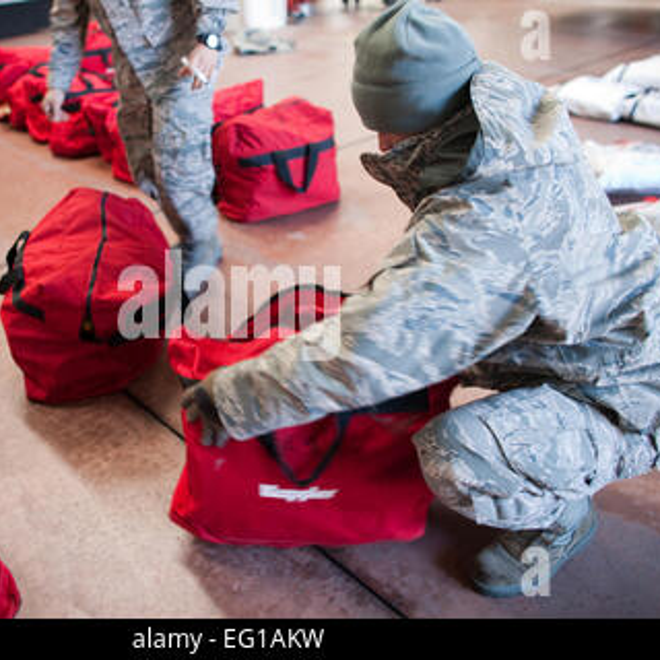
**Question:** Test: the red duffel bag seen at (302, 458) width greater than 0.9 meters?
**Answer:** no

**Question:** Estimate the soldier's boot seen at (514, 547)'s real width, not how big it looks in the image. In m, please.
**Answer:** 0.11

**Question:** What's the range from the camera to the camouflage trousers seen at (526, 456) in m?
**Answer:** 1.60

